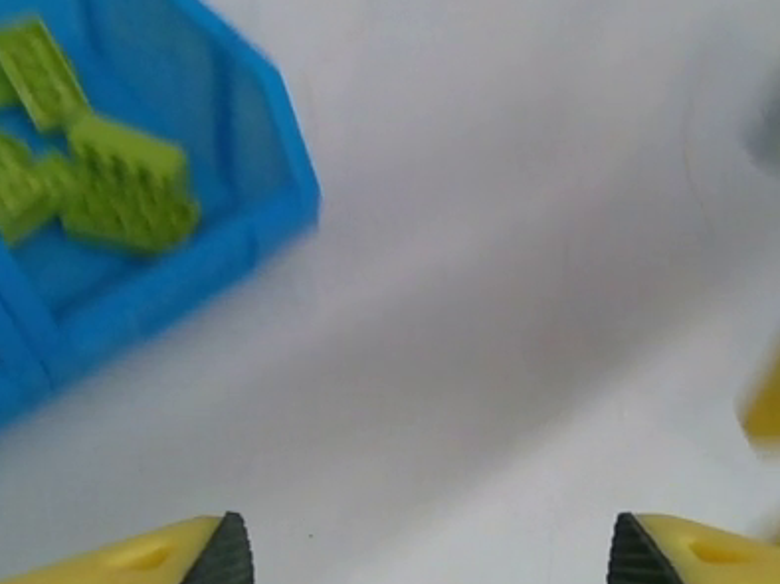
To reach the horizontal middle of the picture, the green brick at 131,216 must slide right.
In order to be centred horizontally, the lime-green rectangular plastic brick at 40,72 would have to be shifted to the right.
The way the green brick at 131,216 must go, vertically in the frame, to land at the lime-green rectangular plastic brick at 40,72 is up.
